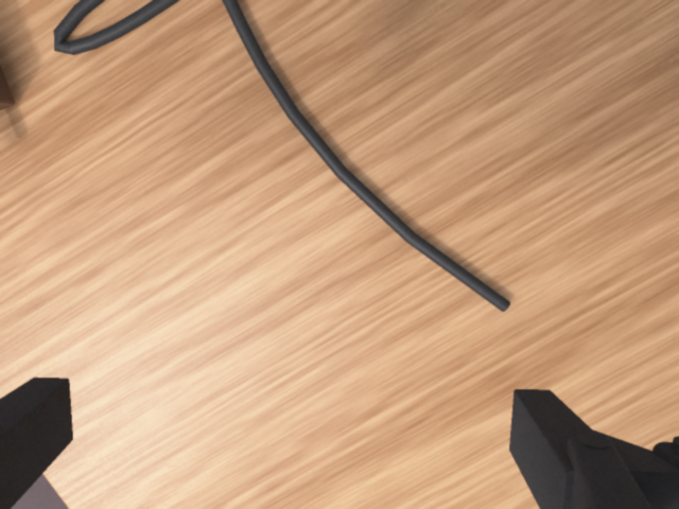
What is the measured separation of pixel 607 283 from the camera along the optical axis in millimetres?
249

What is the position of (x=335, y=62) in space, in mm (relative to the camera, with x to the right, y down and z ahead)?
(-1, -73, 235)

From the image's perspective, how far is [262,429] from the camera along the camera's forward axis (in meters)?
0.260

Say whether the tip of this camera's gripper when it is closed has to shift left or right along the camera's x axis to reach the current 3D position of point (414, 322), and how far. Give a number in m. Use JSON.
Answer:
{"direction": "right", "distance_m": 0.040}

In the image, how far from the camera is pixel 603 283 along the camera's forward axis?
249 millimetres

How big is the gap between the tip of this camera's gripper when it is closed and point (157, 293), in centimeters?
13.9

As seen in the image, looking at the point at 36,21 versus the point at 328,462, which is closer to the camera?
the point at 36,21

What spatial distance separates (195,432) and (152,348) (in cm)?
4.0

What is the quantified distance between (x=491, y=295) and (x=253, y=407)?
108mm

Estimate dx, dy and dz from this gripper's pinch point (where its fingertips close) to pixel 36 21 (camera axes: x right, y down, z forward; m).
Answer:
(-0.104, -0.121, 0.105)

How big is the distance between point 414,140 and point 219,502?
0.567ft

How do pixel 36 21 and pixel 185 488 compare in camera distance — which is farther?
pixel 185 488

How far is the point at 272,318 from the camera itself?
0.828 feet

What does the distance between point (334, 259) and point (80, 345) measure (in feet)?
0.363

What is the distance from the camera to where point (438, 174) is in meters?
0.242

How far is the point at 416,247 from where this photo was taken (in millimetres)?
243

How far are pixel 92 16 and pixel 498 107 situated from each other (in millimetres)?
157

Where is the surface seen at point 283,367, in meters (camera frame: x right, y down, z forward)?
(-0.023, 0.047, 0.256)

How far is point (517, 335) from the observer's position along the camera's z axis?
0.253 metres

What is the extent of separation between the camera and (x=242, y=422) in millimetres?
260

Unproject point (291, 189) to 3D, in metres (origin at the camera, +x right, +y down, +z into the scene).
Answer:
(-0.019, -0.026, 0.243)

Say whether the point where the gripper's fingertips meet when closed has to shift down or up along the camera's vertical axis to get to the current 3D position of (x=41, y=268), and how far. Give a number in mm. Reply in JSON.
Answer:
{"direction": "up", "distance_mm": 28}

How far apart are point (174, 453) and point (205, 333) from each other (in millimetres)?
55

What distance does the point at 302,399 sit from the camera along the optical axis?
0.258 meters
